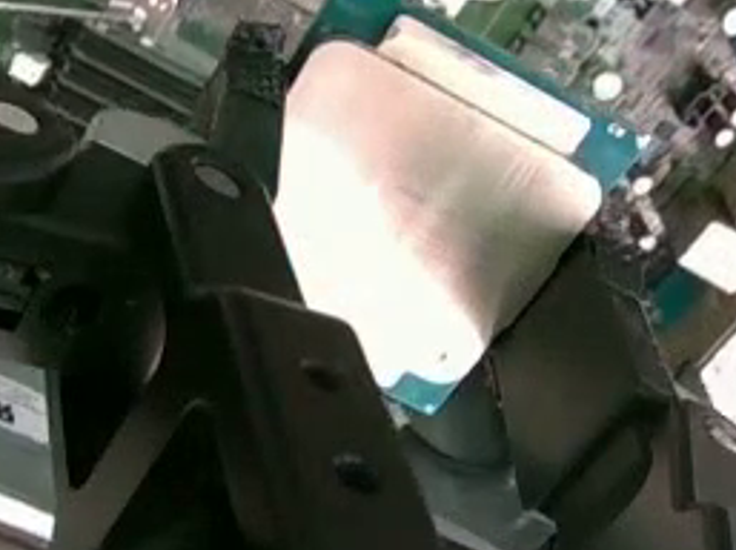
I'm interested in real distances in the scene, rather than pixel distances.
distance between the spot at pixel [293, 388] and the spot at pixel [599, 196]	2.9 inches.
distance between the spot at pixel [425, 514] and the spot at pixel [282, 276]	1.2 inches.
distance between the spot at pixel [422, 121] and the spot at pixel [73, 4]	8.7 inches.
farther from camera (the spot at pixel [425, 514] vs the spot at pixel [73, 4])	The spot at pixel [73, 4].
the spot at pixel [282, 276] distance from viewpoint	3.9 inches.
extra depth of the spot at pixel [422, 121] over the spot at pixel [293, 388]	2.2 inches.
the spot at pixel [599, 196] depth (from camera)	5.7 inches.
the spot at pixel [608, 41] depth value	13.5 inches.
